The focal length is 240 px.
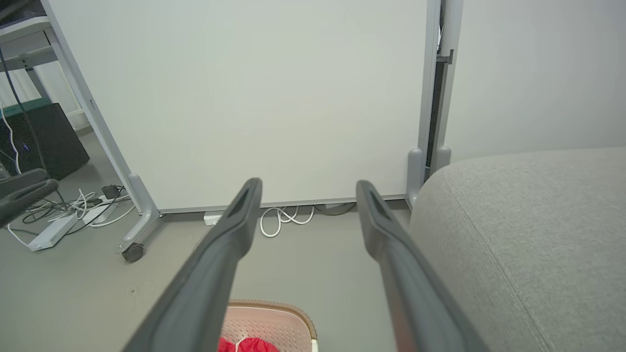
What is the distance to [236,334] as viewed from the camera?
484mm

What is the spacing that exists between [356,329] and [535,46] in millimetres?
786

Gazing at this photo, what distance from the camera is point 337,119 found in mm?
681

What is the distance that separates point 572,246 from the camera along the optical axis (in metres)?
0.222

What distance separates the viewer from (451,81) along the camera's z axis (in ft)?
1.978

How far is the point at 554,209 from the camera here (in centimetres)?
26.3

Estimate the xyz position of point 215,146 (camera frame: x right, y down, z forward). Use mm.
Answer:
(-303, -92, 760)

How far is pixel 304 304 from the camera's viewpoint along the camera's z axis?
59.4cm

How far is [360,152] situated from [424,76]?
26.3 cm

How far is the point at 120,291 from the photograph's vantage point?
701 millimetres

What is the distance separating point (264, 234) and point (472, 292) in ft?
2.203

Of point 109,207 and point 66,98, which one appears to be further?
point 66,98

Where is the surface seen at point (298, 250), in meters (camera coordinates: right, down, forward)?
(-0.038, 0.235, 0.752)

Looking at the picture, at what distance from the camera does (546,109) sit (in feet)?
1.998

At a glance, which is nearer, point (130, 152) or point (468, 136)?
point (468, 136)

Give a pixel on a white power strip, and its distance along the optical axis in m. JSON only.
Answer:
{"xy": [52, 231], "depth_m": 0.980}

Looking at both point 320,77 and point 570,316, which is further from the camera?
point 320,77

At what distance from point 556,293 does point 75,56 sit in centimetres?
109.4
